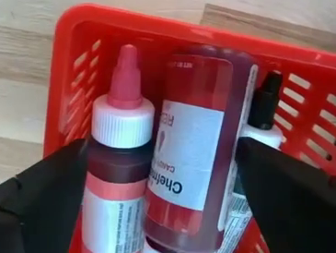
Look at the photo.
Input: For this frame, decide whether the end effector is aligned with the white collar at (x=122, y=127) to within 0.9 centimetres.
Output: No.
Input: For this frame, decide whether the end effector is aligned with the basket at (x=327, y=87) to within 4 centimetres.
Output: No.
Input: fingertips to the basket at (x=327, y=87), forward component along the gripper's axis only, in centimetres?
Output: 2.0 centimetres.
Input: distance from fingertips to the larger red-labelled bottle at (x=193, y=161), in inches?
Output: 0.3 inches.
